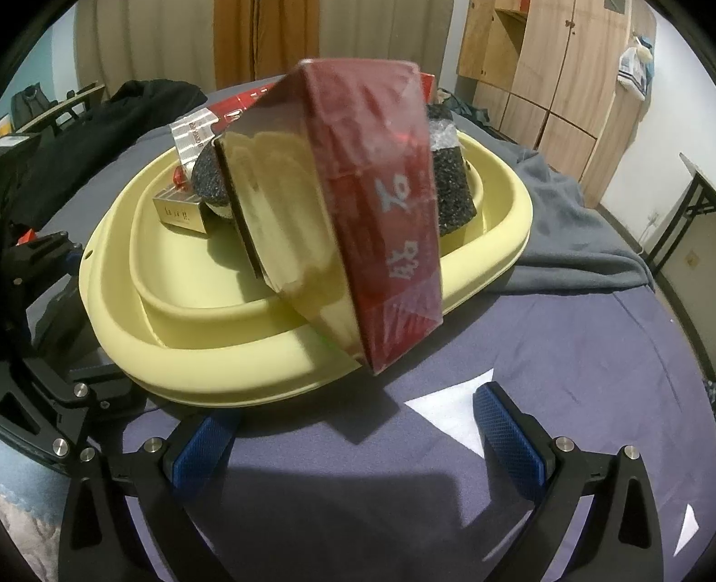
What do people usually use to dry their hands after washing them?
A towel
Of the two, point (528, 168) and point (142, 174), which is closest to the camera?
Point (142, 174).
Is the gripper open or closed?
The gripper is open.
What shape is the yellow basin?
It is oval.
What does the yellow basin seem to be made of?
Plastic
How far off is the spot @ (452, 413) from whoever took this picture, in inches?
4.0 inches.
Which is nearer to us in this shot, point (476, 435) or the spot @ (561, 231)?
Point (476, 435).
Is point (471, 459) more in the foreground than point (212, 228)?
Yes.
